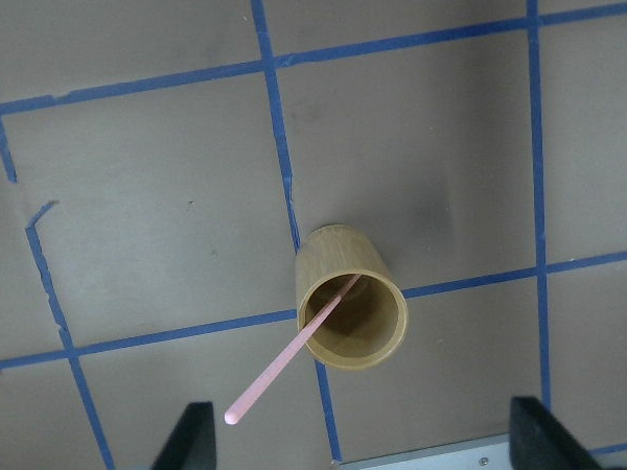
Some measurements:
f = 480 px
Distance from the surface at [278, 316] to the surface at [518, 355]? About 26.1 cm.
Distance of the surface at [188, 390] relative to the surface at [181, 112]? About 28.3 cm.
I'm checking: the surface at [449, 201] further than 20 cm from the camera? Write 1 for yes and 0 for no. 1
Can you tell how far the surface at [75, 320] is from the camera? About 48.5 cm.
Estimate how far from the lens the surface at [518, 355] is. About 51.4 cm.
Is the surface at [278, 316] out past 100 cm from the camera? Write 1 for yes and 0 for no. 0
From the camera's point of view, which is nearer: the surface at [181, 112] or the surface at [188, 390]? The surface at [181, 112].
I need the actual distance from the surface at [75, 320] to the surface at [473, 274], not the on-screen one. About 40.1 cm.
